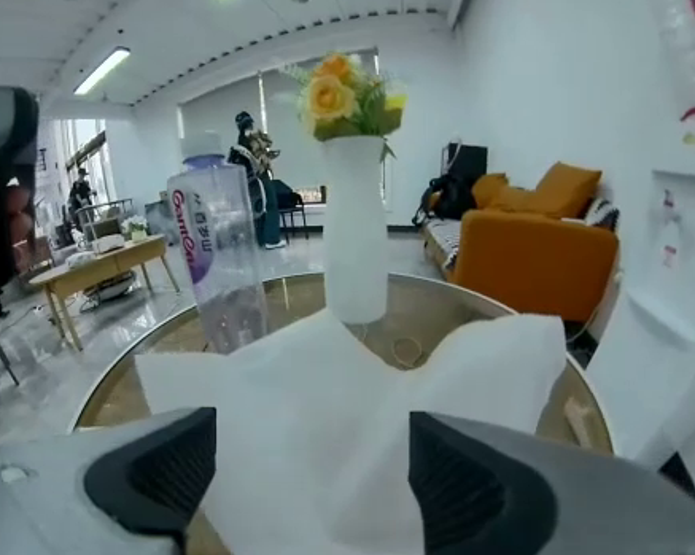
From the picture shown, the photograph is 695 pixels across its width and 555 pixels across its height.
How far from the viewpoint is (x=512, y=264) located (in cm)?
85.9

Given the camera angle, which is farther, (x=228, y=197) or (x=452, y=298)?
(x=452, y=298)

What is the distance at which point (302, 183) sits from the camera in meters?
3.60

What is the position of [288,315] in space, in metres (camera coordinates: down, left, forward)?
(0.063, 0.096, 0.384)

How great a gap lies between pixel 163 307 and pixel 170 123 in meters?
4.02

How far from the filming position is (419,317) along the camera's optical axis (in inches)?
14.12

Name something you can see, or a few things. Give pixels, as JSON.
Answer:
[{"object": "white tissue", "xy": [341, 409]}]

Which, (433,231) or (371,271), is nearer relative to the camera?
(371,271)

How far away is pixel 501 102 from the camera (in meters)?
1.72

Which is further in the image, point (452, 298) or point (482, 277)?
point (482, 277)

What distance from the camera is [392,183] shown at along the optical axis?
3235 millimetres

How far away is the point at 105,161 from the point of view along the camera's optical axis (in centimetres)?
345.5

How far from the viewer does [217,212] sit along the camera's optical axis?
0.15 meters

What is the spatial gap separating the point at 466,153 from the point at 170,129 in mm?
4682

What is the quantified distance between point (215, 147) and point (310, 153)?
3.72 meters

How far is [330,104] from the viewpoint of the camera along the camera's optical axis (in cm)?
18.8

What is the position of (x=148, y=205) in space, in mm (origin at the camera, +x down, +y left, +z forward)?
(-1355, 3484, 3336)

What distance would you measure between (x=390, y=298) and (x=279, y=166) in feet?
12.41
